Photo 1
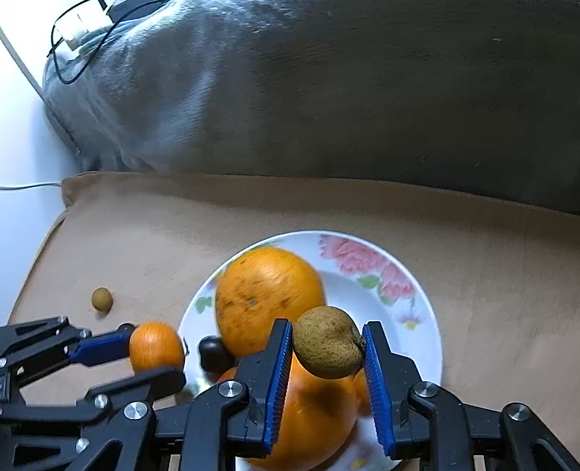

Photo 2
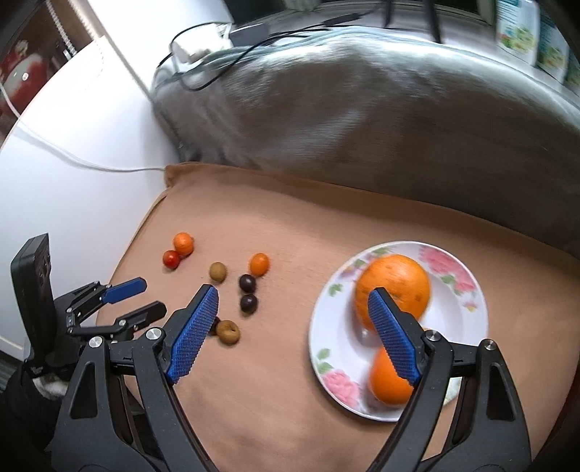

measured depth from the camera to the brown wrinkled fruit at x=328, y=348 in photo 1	0.11 metres.
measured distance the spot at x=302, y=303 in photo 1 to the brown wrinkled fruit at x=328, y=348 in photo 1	0.07 metres.
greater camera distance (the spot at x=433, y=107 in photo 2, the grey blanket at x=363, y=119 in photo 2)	The grey blanket at x=363, y=119 in photo 2.
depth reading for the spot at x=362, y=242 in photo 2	0.26 metres.
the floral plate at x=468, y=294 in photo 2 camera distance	0.17 metres.
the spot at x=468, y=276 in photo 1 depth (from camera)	0.19 metres.
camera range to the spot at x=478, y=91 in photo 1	0.14 metres.
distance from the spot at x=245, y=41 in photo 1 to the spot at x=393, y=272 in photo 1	0.18 metres.
